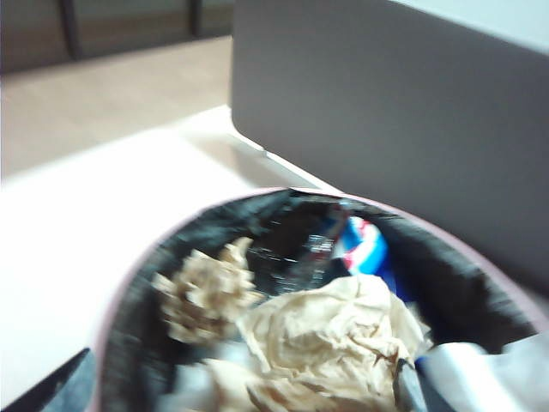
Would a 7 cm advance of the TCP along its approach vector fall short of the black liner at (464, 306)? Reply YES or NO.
YES
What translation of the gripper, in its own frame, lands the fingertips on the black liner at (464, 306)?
right by 12.4 cm, down by 10.3 cm, forward by 11.9 cm
